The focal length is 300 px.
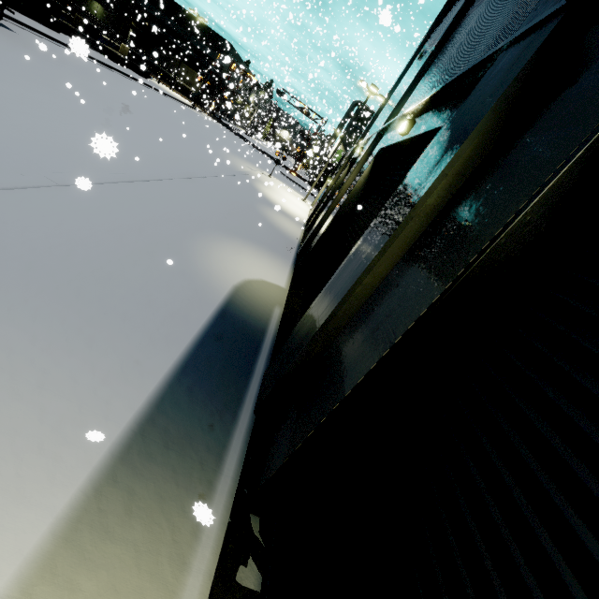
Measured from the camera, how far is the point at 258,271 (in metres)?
7.98

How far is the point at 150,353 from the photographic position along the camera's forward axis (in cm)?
380

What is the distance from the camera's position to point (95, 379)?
10.3 feet

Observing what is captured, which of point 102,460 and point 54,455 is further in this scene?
point 102,460

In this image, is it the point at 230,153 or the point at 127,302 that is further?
the point at 230,153

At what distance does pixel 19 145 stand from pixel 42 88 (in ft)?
22.3

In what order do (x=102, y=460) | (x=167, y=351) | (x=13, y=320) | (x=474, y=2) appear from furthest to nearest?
(x=474, y=2) > (x=167, y=351) > (x=13, y=320) > (x=102, y=460)

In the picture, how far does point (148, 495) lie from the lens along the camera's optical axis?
2.58 m

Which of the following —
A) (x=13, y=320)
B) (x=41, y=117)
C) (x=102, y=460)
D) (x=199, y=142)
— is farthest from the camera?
(x=199, y=142)

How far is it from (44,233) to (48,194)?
141 centimetres

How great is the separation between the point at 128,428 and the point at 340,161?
83.0 feet

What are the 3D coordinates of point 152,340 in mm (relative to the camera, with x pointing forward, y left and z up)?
(4000, 1969, -544)

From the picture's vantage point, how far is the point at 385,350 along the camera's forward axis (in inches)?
90.8

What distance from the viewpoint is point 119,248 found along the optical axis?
5.23 metres

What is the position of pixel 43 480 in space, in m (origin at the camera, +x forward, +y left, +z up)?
(2.28, 1.95, -1.38)

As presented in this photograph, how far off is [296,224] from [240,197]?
3718 millimetres

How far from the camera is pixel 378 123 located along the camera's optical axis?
13773 millimetres

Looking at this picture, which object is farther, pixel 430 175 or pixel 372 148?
pixel 372 148

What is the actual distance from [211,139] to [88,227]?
2541 cm

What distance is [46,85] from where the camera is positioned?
11469 mm

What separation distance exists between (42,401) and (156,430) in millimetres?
1014

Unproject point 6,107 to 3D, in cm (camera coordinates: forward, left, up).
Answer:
(788, 772, 506)

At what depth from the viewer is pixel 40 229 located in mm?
4469
